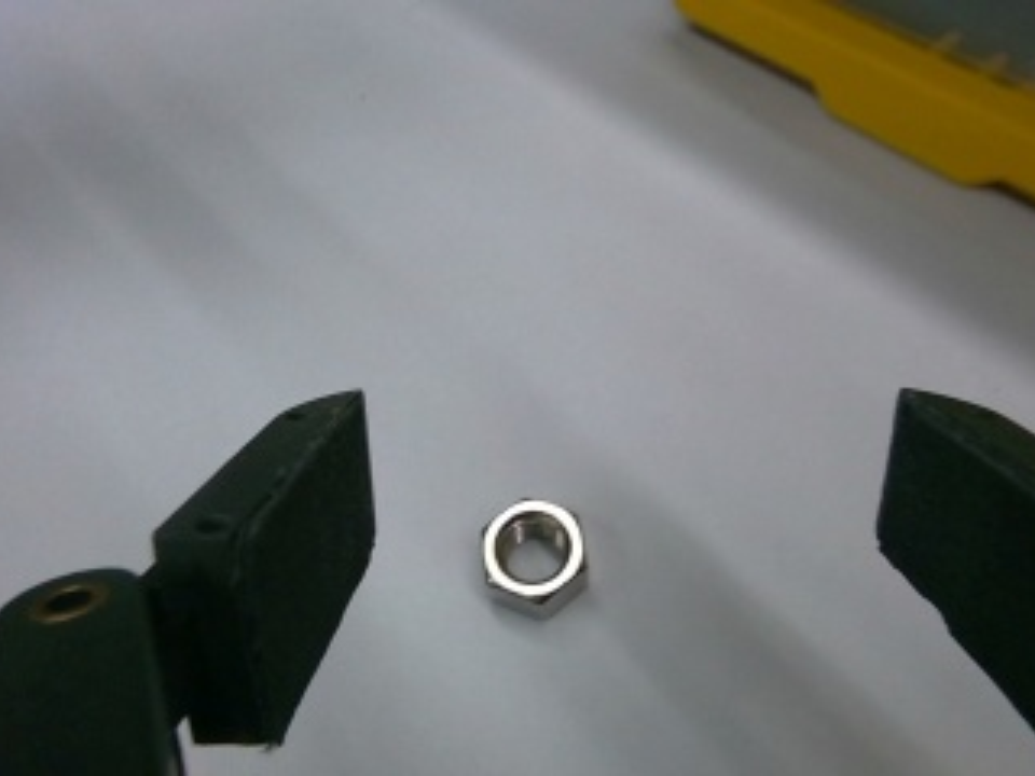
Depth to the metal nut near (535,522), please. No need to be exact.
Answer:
Estimated at 15 centimetres.
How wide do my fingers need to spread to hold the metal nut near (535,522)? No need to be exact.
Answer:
2 centimetres or so.
